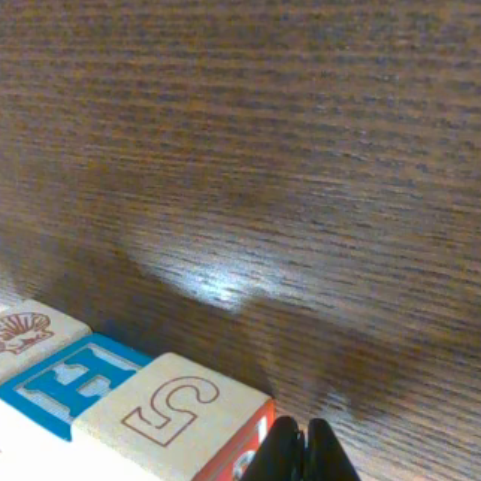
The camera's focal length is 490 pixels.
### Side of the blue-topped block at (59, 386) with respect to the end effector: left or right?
left

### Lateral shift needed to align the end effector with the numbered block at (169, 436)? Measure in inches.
left: 1.0 inches

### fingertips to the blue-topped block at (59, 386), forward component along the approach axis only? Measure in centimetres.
2.1 centimetres

